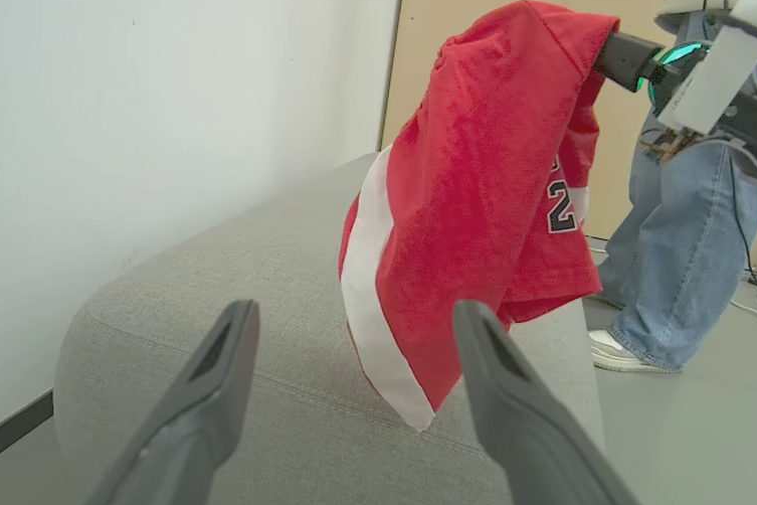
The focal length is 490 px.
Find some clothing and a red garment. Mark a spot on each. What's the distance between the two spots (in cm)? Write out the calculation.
Clothing: at (672, 267), depth ≈ 95.5 cm
Red garment: at (461, 226), depth ≈ 26.0 cm
Gap across the image ≈ 55.5 cm
Depth gap = 95.5 - 26.0 = 69.5 cm
Distance = sqrt(gap across the image^2 + depth gap^2) = sqrt(55.5^2 + 69.5^2) = 88.9 cm
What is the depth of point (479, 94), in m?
0.263
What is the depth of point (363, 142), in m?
1.917
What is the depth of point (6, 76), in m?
0.615
